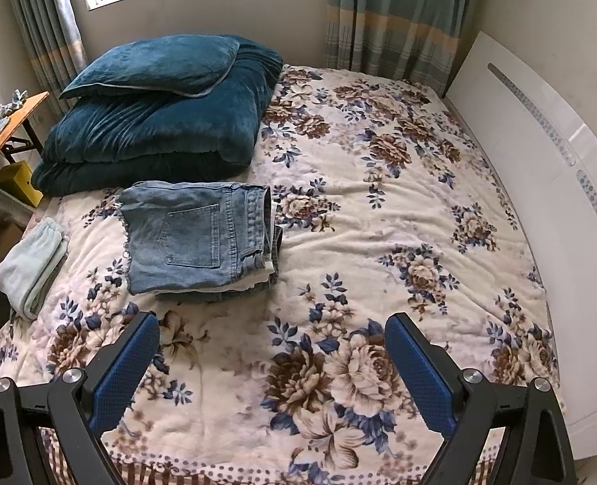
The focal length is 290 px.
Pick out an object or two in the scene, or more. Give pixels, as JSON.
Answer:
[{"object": "white headboard panel", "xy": [551, 217]}]

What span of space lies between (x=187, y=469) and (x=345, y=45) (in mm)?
1834

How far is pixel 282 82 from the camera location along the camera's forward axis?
114.7cm

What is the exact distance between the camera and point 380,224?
0.763m

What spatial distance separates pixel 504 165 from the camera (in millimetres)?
988

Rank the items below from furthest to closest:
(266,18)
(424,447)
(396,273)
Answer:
(266,18) > (396,273) > (424,447)

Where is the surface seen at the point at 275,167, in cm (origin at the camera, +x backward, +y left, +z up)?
(-84.3, 6.8, 22.4)

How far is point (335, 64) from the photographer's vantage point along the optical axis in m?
1.432

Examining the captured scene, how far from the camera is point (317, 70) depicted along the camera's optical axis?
1253 millimetres

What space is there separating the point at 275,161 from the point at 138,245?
0.499 metres

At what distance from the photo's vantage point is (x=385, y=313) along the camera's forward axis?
0.622m

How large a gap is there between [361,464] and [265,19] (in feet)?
6.240

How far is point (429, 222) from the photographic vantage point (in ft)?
2.586

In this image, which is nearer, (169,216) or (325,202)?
(169,216)

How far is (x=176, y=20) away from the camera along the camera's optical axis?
4.001ft

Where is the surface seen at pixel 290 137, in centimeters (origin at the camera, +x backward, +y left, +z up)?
(-92.6, 2.4, 35.5)

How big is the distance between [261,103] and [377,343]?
85.9cm

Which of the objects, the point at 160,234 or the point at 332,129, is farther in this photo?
the point at 332,129
